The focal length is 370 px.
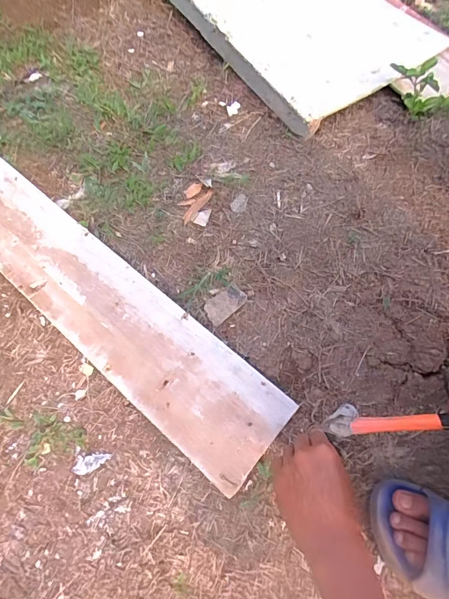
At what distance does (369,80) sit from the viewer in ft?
2.620

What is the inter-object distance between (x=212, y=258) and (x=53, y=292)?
0.280m

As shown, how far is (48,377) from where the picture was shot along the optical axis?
1.954 ft

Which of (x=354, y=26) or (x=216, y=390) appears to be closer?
(x=216, y=390)

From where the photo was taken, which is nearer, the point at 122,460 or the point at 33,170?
the point at 122,460

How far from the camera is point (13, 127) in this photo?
2.681 ft

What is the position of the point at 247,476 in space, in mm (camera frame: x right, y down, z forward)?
(32, 245, 509)

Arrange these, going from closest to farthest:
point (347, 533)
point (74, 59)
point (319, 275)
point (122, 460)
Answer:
point (347, 533), point (122, 460), point (319, 275), point (74, 59)

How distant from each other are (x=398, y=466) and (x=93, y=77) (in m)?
0.993

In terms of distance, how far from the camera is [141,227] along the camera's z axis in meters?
0.701

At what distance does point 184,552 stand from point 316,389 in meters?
0.285

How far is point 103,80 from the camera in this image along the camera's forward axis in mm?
876

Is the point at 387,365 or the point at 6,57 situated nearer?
the point at 387,365

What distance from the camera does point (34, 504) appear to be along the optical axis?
519mm

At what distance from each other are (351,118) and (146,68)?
50.1cm

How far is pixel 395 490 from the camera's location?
0.481 meters

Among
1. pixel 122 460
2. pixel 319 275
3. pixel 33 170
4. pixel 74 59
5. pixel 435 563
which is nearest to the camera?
pixel 435 563

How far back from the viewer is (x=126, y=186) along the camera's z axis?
28.69 inches

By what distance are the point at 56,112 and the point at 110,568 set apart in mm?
869

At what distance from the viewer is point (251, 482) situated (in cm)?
51.0

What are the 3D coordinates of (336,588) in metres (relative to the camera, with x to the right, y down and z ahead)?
(0.098, 0.255, 0.323)

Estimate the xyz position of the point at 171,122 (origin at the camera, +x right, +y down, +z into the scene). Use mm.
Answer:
(-116, -388, 814)

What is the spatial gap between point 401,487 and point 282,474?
188mm
